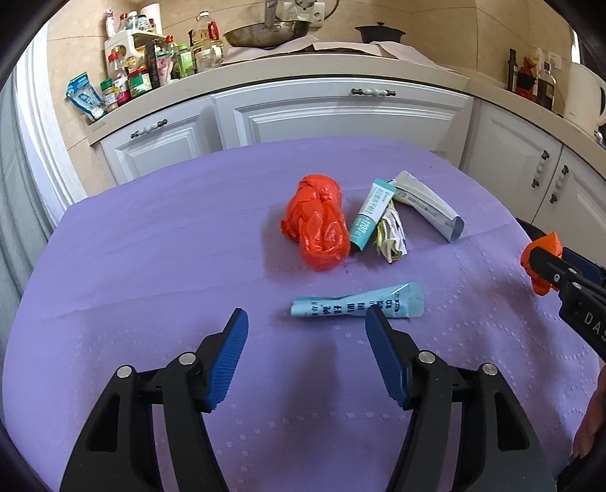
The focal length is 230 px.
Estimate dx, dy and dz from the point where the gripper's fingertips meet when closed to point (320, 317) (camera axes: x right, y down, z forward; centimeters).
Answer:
(1.0, 0.6, 1.6)

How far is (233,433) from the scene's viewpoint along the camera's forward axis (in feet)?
0.313

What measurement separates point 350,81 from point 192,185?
0.446 m

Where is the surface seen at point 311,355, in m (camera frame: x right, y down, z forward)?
(0.003, 0.060, 0.129)

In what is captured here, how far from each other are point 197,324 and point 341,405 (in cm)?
11.0

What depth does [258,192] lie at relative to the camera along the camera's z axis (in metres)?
0.258

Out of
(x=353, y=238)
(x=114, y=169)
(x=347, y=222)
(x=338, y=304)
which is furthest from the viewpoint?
(x=114, y=169)

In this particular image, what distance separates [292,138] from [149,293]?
49.9 centimetres

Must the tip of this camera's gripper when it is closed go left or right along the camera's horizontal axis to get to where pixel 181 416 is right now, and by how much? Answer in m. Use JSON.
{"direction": "left", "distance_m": 0.034}

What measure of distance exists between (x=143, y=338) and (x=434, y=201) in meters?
0.266

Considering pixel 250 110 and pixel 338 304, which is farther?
pixel 250 110

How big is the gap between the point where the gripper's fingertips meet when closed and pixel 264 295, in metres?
0.042

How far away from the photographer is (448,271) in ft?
0.534

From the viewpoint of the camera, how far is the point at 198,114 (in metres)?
0.469

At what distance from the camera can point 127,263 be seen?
19.4 centimetres

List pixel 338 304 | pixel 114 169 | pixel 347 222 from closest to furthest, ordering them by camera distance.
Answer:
pixel 338 304
pixel 347 222
pixel 114 169

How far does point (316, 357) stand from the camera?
0.418ft

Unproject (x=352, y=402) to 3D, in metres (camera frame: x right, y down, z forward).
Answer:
(0.025, 0.081, 0.106)

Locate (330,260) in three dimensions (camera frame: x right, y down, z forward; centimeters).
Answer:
(1.6, 0.4, 15.3)

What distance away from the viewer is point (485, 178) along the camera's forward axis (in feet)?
1.906

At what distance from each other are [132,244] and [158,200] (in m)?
0.086

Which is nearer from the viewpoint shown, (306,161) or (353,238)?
(353,238)

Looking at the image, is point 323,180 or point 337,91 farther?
point 337,91

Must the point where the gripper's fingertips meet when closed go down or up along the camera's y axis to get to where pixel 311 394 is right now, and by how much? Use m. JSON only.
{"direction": "down", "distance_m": 0.043}

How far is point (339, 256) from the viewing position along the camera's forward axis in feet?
0.504

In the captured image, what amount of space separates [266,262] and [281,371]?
0.087 meters

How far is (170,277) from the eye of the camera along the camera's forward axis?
178mm
